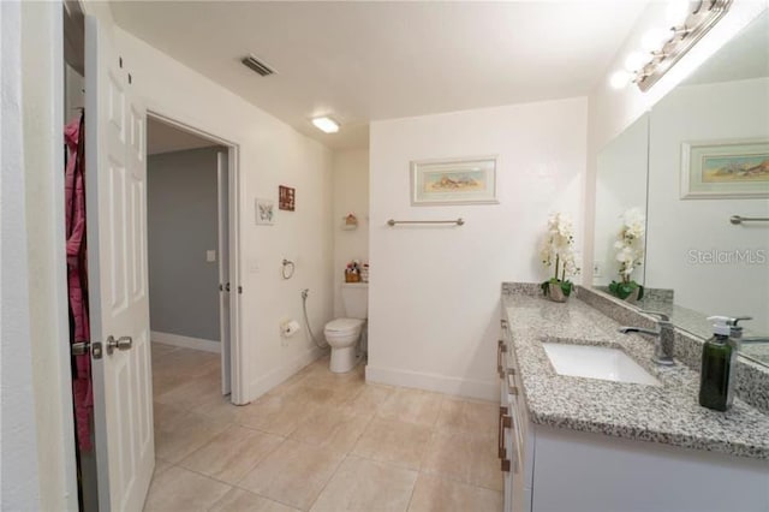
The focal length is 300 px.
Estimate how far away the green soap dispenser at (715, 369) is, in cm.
71.6
